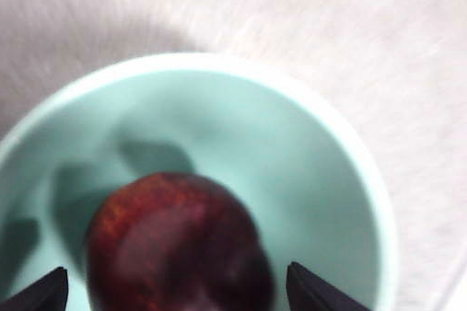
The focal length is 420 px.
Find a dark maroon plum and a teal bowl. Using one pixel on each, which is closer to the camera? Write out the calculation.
Dark maroon plum: pixel (177, 272), depth ≈ 11.0 cm
Teal bowl: pixel (297, 153), depth ≈ 13.6 cm
Comparison: 11.0 < 13.6
Closer: dark maroon plum
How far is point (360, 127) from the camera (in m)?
0.179
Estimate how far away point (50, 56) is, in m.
0.155
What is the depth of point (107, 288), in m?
0.115
